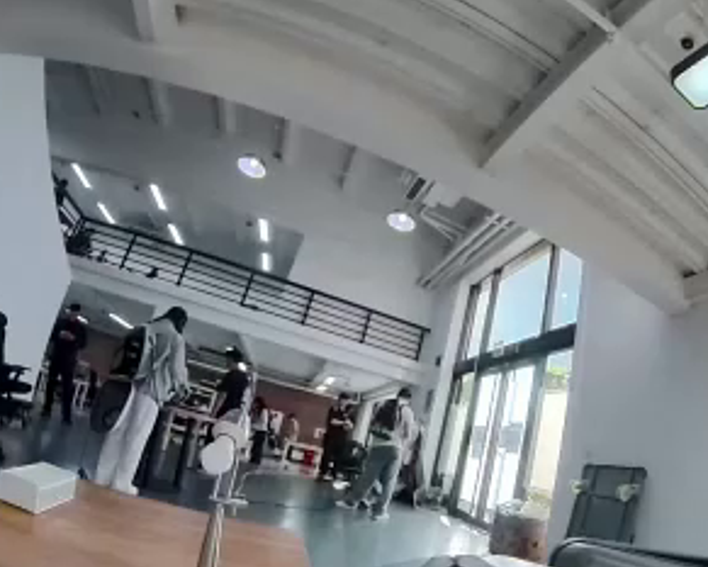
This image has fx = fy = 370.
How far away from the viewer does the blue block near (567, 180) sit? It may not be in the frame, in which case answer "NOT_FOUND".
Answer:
NOT_FOUND
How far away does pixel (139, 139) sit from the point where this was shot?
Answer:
7.78 m.
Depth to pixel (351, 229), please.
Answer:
8.13 m.
